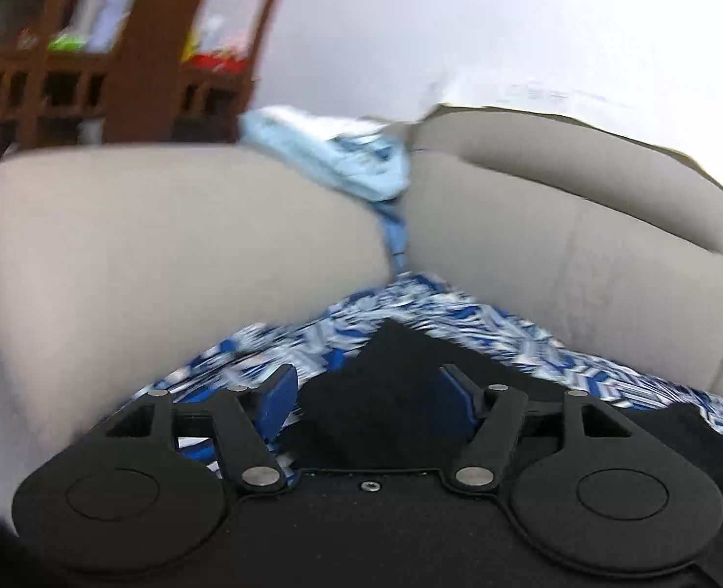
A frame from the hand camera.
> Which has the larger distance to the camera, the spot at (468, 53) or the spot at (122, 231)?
the spot at (468, 53)
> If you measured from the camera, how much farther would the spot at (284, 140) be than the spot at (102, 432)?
18.9 inches
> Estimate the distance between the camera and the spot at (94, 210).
9.2 inches
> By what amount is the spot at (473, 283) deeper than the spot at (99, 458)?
20.2 inches
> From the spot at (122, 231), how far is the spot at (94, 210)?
1.3 inches
